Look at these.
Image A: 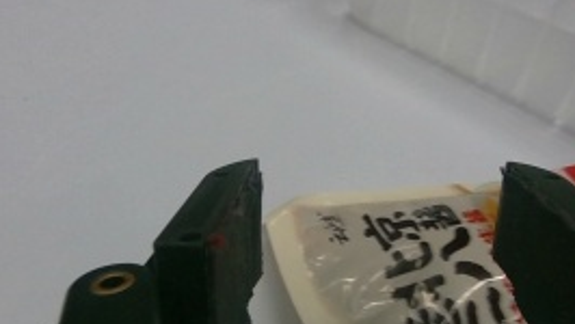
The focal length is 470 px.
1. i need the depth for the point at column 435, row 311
0.142 m
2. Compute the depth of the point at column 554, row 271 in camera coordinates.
0.077 m
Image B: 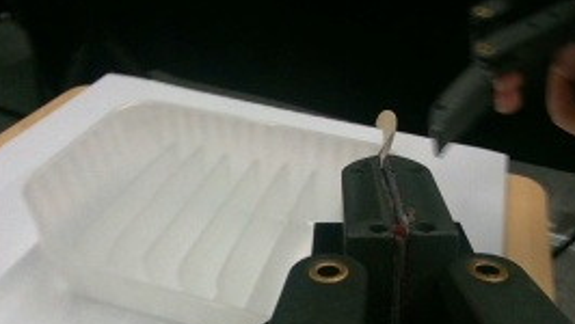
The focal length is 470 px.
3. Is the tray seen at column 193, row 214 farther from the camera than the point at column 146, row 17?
No
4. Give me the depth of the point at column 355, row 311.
0.062 m
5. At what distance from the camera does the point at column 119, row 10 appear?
1.527 m
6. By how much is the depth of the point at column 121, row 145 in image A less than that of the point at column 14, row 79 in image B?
1.791 m
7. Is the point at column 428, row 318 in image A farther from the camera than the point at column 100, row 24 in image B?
No
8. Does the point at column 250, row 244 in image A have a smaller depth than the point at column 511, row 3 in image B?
Yes
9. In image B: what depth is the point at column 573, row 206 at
0.157 m
